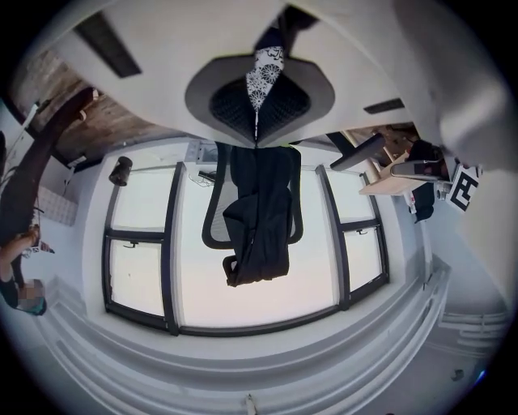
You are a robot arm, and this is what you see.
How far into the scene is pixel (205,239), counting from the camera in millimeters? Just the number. 495
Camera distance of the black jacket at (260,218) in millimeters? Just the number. 539
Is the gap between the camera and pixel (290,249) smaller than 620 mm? Nope
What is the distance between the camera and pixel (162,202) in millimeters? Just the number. 1041
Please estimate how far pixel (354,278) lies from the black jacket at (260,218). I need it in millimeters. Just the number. 1419
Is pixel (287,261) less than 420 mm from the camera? Nope
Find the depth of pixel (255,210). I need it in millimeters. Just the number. 531
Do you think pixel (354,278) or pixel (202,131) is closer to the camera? pixel (202,131)
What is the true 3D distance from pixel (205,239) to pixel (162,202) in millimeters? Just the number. 928
